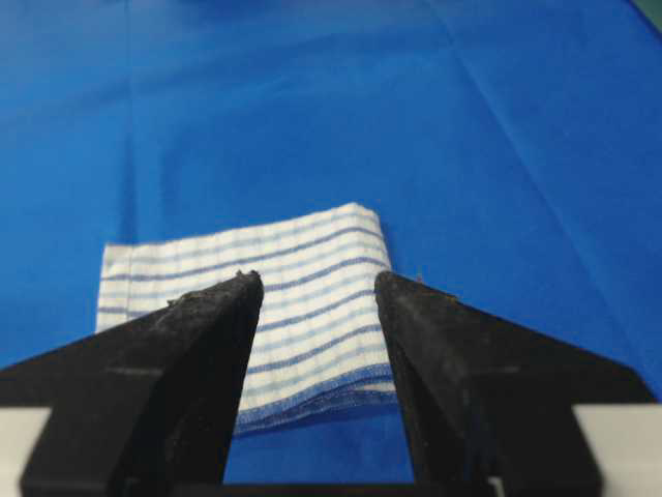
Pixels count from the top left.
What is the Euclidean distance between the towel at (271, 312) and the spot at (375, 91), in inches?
approx. 9in

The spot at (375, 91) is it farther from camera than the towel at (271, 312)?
yep

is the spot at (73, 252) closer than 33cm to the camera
nope

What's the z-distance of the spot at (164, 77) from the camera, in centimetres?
approx. 59cm

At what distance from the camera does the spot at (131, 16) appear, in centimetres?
approx. 67cm

